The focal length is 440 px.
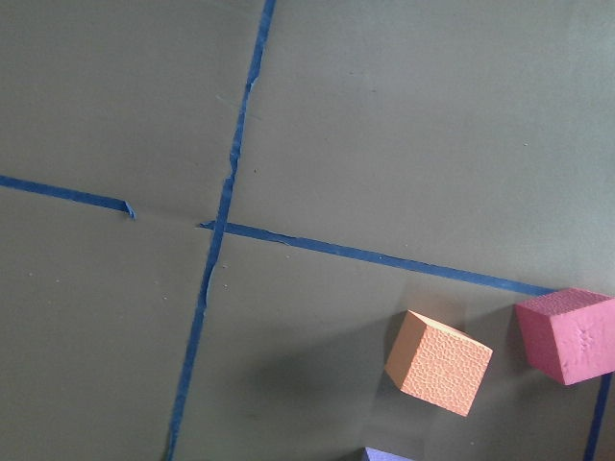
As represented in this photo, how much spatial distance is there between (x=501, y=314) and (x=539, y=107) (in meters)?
0.203

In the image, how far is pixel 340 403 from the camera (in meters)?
0.421

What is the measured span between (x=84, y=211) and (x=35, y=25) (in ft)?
0.580

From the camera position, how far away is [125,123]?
0.410 metres

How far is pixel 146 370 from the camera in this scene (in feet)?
1.358

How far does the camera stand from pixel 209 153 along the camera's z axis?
414 millimetres

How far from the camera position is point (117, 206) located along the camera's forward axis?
411 mm

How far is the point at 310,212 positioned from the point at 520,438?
0.298m

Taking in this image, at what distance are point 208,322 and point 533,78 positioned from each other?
38.7 cm

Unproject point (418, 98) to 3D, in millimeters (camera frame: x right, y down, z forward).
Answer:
(104, -124, 421)

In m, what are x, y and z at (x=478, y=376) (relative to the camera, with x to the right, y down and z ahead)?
(0.139, 0.121, 0.365)

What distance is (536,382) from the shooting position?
0.429 meters

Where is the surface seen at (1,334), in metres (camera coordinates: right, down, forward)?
(-0.284, 0.098, 0.408)

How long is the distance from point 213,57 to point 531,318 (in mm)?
376

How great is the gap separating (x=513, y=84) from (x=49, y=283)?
474 millimetres

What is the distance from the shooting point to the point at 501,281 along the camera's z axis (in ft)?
1.398

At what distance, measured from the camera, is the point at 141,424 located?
0.414 metres

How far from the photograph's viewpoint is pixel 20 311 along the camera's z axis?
0.409 metres
